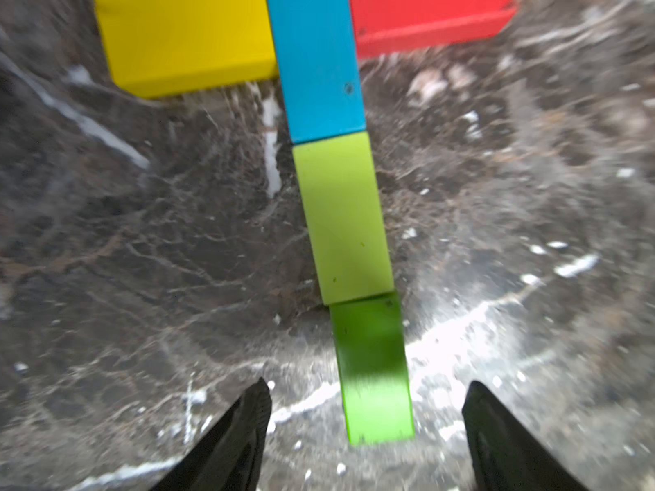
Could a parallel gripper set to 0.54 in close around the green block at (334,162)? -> no
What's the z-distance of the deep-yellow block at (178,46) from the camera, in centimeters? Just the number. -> 10.0
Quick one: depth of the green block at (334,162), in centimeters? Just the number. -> 10.6
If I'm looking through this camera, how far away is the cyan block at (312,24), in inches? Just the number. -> 4.0
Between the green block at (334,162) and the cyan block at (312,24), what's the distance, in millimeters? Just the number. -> 47
